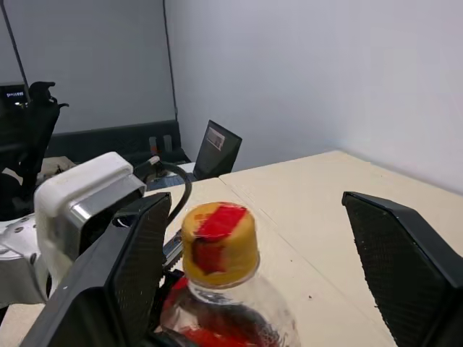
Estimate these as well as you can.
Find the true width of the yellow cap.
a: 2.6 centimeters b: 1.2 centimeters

a

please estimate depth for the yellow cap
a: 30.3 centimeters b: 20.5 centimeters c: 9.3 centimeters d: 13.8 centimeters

c

